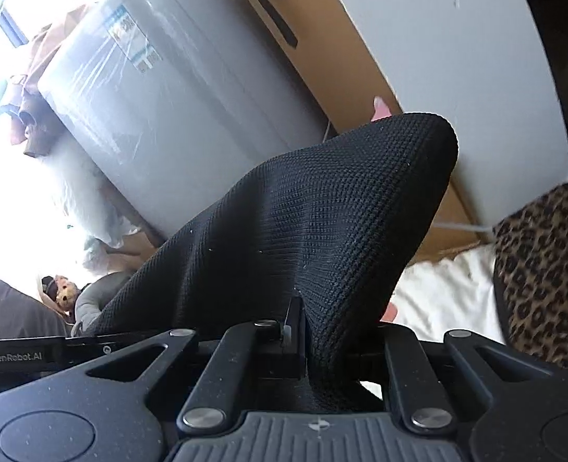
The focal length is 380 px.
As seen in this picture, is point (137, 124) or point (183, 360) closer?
point (183, 360)

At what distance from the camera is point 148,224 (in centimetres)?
102.5

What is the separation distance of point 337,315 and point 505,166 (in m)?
0.567

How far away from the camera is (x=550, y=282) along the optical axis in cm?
41.5

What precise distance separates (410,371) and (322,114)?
0.997 metres

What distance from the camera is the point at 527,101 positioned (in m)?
0.454

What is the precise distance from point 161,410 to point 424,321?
607 mm

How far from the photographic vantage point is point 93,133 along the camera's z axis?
0.847 m

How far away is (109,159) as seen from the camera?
894 millimetres

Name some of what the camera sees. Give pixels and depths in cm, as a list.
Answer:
- grey wrapped appliance [168,79]: 69.7 cm

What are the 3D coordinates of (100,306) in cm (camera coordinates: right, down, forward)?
(-53.5, 22.3, 101.8)

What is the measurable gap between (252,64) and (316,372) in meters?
0.837

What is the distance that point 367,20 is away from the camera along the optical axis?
45.2cm

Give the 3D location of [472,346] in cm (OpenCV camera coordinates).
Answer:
(4.2, 2.7, 7.6)

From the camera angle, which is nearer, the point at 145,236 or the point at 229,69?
the point at 229,69

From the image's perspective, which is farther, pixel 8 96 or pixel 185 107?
pixel 8 96

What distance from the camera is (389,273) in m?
0.104

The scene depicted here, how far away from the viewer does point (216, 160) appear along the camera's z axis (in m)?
0.806
